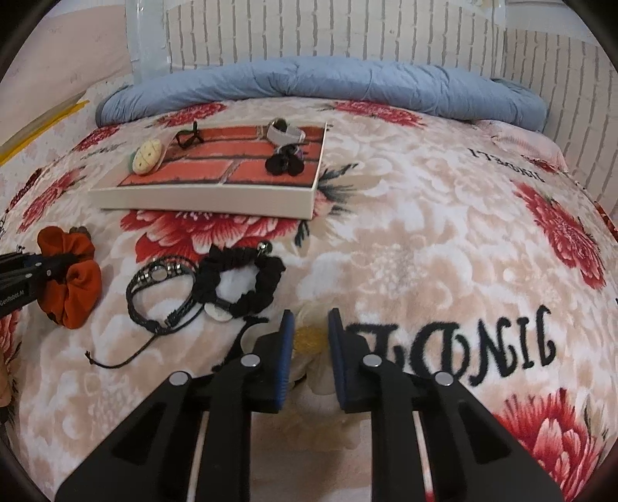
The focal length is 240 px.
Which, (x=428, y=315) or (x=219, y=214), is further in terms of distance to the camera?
(x=219, y=214)

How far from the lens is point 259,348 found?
88 millimetres

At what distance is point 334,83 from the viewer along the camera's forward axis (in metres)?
0.62

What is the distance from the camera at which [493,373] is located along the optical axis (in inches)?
4.49

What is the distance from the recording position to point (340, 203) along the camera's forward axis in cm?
25.4

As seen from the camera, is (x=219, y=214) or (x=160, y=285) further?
(x=219, y=214)

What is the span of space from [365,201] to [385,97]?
1.997 feet

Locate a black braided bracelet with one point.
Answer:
(154,297)

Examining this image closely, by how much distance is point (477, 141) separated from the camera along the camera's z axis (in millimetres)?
494

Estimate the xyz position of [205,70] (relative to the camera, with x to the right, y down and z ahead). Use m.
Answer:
(-0.421, -0.738, 0.679)

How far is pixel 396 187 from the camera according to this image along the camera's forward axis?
273 mm

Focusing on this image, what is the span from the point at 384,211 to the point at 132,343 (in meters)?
0.26

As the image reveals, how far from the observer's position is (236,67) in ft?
2.10

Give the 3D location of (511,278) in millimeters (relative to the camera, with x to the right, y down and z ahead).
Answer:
(199, 25, 172)

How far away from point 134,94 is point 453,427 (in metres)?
1.25

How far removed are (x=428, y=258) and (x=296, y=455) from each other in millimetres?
182

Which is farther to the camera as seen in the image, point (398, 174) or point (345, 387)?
point (398, 174)

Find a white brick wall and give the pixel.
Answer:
[347,30]

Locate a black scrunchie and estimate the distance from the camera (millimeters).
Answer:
(240,278), 181 millimeters

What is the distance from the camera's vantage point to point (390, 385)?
0.06 meters
